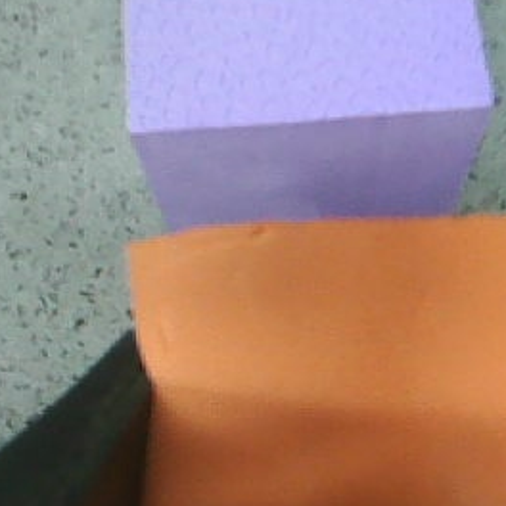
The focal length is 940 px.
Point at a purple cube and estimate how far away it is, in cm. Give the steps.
Pixel: (309, 83)
Edges: (124, 35), (475, 18)
Size in the image = sqrt((475 - 124)^2 + (35 - 18)^2) = 351 px
Actual size: about 5.9 cm
Depth = focal length * actual size / size in the image = 940 * 5.9 / 351 = 15.8 cm
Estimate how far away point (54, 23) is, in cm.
22.4
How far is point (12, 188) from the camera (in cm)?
20.7
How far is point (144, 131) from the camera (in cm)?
15.0
